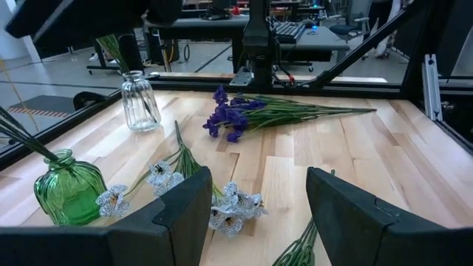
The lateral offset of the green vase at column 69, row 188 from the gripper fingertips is 19.6 centimeters to the left.
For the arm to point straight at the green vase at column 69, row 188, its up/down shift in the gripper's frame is 8.8 centimeters down.
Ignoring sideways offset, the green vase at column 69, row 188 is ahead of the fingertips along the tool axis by 12.7 centimeters.
